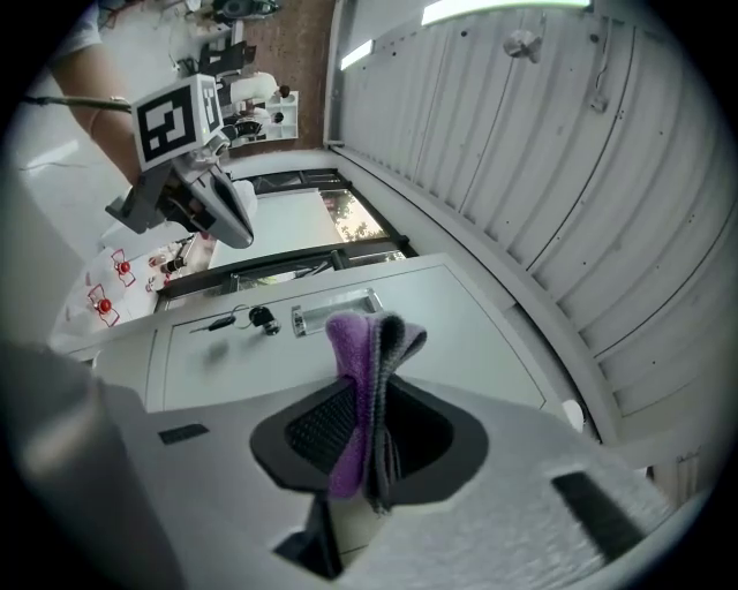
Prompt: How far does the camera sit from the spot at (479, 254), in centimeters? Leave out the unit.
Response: 107.2

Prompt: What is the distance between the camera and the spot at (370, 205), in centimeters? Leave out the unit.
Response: 214.0

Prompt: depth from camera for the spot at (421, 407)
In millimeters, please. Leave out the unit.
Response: 69

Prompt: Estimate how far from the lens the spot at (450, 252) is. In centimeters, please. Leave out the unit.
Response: 125.4

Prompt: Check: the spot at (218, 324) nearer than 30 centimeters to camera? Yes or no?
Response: Yes

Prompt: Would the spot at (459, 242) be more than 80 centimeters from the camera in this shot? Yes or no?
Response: Yes

